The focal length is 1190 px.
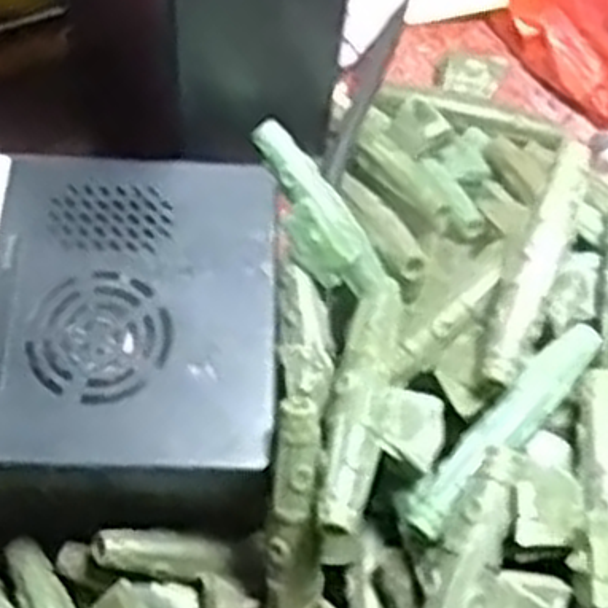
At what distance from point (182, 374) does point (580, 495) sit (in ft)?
0.266

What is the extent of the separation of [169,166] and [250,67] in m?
0.029

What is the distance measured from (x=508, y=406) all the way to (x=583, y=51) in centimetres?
13.3

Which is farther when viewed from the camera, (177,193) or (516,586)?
(177,193)

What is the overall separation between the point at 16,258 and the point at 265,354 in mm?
57

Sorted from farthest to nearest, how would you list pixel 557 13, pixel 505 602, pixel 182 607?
pixel 557 13, pixel 182 607, pixel 505 602

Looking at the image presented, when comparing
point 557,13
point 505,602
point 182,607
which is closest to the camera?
point 505,602

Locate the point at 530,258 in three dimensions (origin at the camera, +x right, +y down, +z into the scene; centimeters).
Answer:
(4.6, -0.9, 24.4)

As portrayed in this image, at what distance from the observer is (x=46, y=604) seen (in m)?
0.247

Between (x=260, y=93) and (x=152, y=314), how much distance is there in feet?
0.203

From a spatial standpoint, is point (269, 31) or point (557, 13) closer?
point (269, 31)

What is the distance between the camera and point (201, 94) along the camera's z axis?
0.854 ft

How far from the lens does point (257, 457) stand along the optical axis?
23.5 centimetres

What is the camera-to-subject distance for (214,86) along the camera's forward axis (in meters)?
0.261

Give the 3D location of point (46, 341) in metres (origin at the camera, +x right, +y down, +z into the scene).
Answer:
(-0.053, 0.008, 0.244)

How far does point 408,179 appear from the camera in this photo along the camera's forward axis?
0.295 meters

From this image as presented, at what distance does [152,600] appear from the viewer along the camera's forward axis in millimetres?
248

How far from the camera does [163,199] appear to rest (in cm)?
26.0

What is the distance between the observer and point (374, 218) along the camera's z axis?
28.2cm

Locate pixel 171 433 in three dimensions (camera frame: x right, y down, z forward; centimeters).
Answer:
(-2.6, 2.5, 23.5)

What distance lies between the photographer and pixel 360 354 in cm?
23.7

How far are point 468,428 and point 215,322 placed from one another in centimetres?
5.5

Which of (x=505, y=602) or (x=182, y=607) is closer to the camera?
(x=505, y=602)
